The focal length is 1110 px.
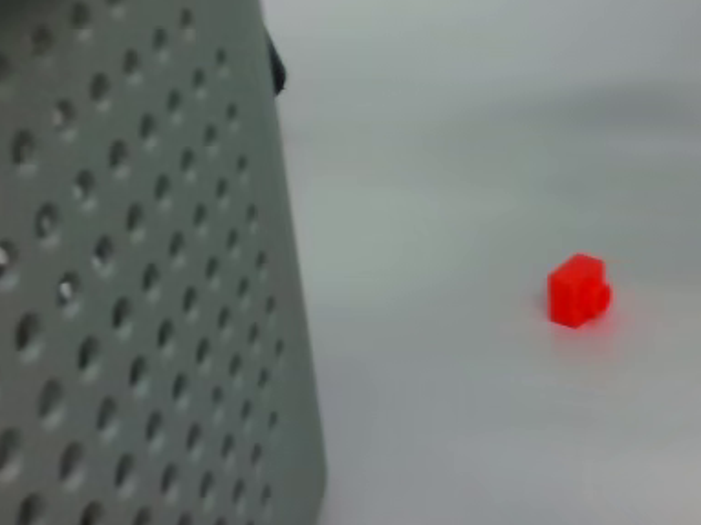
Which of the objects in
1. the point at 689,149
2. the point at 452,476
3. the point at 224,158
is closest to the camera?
the point at 224,158

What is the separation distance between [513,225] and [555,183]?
0.113 feet

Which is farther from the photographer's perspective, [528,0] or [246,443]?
[528,0]

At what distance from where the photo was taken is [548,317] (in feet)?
1.086

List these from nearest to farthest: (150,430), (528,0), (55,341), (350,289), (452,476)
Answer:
1. (55,341)
2. (150,430)
3. (452,476)
4. (350,289)
5. (528,0)

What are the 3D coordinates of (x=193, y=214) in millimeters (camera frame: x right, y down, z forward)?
(-26, -8, 183)

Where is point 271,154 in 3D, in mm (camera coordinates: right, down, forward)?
(-15, -21, 218)

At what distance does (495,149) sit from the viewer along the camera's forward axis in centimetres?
44.2

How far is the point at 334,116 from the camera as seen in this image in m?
0.500

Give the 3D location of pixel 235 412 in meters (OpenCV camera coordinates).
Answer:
(-0.021, 0.027, 0.201)

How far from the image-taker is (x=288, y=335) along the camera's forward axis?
22.9 centimetres

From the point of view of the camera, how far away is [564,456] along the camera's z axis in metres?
0.277

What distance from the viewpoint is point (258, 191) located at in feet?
0.695

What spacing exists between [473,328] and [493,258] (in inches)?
1.64

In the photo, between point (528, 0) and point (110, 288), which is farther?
point (528, 0)

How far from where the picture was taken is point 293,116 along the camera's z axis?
50.7 cm

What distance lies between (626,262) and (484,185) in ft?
0.259

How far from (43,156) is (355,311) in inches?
8.43

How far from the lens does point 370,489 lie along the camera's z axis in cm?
27.6

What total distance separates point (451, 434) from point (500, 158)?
0.562ft

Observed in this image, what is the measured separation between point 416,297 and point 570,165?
10.4 cm

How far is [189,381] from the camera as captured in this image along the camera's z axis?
183 mm

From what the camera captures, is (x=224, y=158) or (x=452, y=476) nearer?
(x=224, y=158)
